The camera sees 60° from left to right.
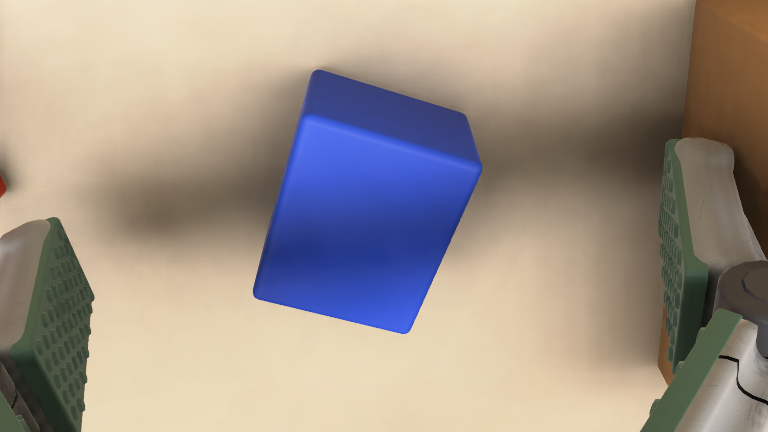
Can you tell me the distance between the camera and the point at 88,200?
6.95 inches

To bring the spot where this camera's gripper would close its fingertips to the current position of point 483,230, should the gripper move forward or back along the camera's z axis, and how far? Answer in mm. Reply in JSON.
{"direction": "forward", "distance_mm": 25}

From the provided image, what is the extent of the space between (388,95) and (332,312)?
54 millimetres

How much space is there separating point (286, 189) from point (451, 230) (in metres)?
0.038

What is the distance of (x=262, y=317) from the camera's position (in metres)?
0.198

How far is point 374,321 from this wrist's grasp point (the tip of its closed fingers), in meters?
0.025

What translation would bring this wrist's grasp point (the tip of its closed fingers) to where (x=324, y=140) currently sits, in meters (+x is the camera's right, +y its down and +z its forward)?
(-0.007, -0.017, -0.022)

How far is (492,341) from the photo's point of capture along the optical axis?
205 mm

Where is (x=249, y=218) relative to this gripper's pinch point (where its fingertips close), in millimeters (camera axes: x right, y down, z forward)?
(-31, -1, 22)

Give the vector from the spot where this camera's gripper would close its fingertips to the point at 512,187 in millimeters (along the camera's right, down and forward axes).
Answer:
(39, -9, 18)

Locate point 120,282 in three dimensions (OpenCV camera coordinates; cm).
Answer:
(-7.6, 1.9, 19.1)

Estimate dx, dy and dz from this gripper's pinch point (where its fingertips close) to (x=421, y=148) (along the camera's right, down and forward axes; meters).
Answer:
(0.013, -0.015, -0.020)

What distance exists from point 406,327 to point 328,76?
6.3 cm

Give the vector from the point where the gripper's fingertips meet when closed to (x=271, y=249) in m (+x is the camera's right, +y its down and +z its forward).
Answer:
(-0.020, 0.006, -0.008)

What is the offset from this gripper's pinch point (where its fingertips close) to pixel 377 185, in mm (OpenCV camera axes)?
(4, -8, -17)

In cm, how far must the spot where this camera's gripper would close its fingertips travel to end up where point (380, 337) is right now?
5.8

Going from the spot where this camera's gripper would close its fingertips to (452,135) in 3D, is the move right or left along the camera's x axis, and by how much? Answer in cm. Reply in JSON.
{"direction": "right", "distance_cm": 2.0}

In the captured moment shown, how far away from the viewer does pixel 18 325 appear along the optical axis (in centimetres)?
11.9

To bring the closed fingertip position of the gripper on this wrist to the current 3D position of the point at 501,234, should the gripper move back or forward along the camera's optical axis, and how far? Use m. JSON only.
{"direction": "forward", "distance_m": 0.026}

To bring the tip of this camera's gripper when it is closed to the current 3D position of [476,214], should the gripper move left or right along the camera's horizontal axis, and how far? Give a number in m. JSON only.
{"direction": "right", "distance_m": 0.030}
